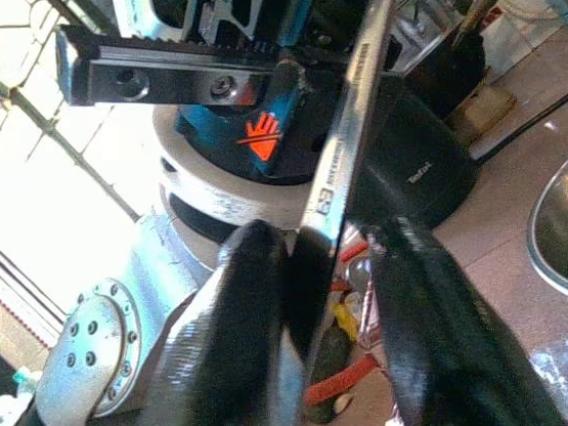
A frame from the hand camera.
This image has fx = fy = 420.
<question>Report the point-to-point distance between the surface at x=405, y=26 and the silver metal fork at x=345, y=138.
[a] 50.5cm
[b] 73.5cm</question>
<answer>[a]</answer>
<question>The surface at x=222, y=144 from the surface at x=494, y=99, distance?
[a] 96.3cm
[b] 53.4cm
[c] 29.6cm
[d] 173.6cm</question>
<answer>[b]</answer>
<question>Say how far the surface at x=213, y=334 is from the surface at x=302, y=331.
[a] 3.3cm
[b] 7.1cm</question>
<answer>[a]</answer>
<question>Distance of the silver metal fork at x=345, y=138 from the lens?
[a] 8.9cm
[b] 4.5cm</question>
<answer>[a]</answer>
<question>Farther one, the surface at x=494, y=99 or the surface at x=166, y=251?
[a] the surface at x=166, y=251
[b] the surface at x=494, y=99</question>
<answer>[b]</answer>
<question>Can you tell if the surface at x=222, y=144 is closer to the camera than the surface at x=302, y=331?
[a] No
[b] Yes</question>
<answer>[a]</answer>
